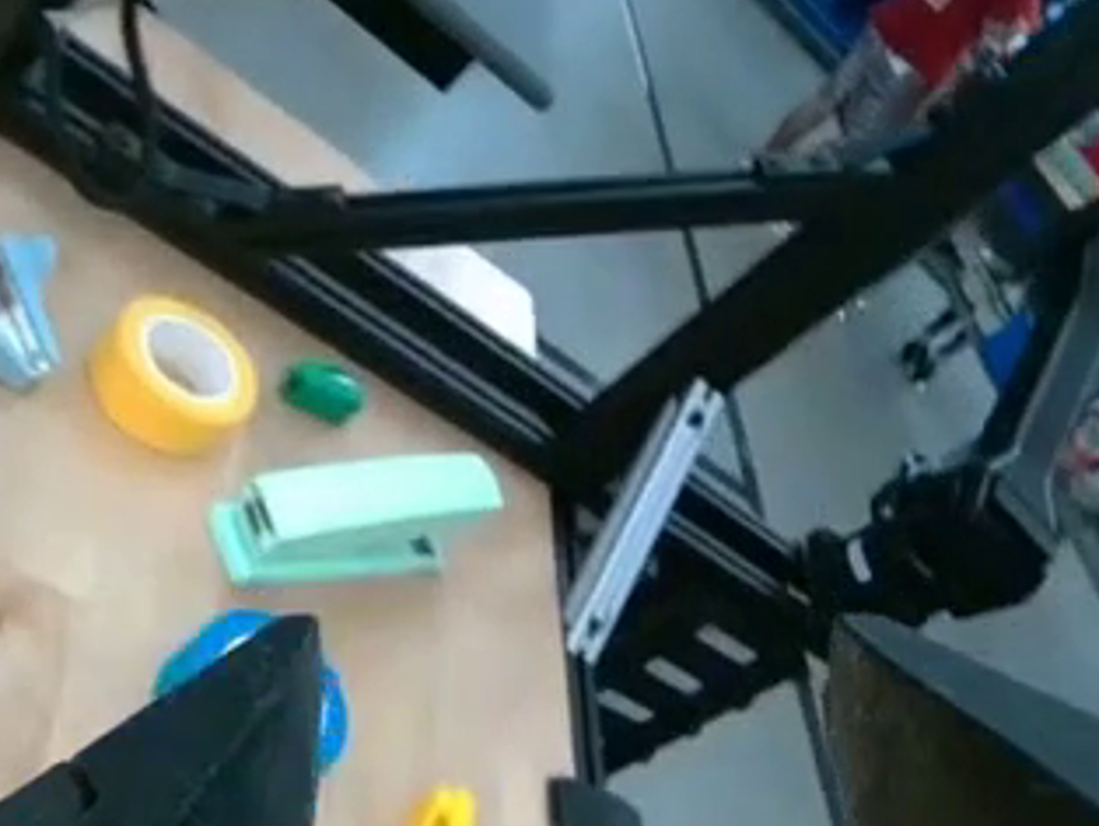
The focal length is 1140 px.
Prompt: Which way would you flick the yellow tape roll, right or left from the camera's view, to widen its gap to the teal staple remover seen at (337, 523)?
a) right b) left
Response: b

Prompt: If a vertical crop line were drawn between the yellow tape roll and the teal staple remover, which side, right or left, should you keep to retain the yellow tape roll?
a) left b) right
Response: a

